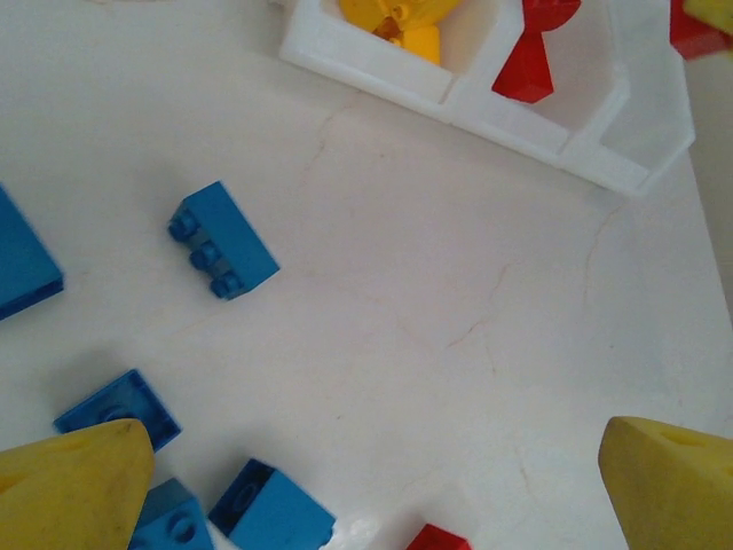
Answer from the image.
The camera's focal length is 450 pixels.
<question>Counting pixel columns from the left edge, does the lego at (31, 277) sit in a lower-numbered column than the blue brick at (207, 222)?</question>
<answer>yes</answer>
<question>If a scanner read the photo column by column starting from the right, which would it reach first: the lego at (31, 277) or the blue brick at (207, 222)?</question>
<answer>the blue brick</answer>
